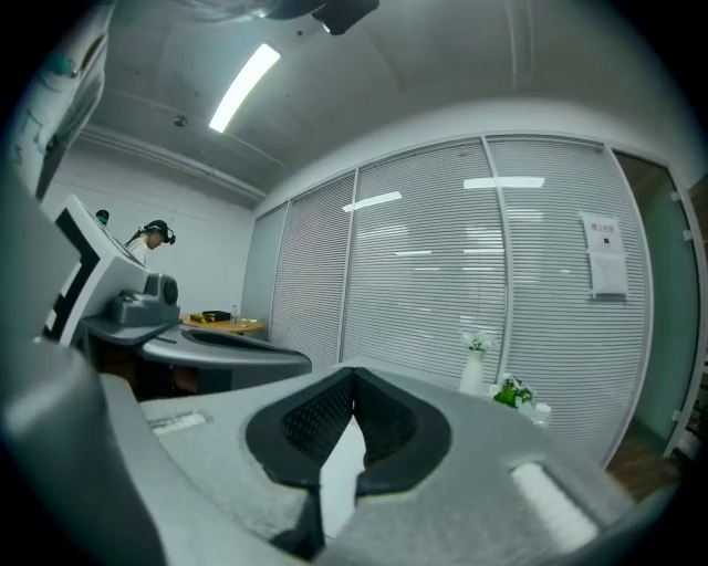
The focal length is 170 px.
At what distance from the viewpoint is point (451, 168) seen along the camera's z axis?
3.280 feet

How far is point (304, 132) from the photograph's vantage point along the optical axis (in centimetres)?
214.5

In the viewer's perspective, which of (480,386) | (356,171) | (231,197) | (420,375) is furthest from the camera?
(231,197)

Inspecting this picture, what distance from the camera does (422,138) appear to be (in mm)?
1139

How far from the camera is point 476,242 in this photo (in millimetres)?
879

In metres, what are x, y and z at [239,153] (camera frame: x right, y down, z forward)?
(-2.061, -2.329, 2.177)

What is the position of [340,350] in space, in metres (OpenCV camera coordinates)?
(-0.117, 0.560, 1.302)

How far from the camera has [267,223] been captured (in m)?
2.451

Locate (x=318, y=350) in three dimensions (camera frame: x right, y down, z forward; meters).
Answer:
(-0.335, 0.630, 1.450)

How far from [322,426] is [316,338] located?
59.50 inches

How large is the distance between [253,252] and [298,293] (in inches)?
60.10

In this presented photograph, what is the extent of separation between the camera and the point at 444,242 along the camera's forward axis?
3.254ft

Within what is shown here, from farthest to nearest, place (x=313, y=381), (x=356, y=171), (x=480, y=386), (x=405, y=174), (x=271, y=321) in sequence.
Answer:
(x=271, y=321)
(x=356, y=171)
(x=405, y=174)
(x=480, y=386)
(x=313, y=381)

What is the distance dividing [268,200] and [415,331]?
3.048 metres

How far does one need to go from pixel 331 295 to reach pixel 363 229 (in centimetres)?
63.7

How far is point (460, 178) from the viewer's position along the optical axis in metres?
0.959

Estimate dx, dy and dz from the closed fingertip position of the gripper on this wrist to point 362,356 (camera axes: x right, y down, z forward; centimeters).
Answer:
(6.4, 49.1, 105.7)

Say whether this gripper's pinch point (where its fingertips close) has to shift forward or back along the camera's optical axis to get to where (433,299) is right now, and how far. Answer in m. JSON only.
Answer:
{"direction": "forward", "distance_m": 0.882}

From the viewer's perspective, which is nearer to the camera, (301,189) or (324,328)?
(324,328)

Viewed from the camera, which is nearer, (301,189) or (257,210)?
(301,189)

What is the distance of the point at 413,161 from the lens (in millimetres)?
1185

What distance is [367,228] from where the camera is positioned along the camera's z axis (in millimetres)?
1344

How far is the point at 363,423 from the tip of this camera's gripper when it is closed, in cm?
4.5

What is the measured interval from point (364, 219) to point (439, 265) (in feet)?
2.429

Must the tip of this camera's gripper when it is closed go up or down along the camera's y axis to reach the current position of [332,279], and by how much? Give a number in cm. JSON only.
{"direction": "up", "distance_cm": 8.5}

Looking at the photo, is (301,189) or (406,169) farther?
(301,189)

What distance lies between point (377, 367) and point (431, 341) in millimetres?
377
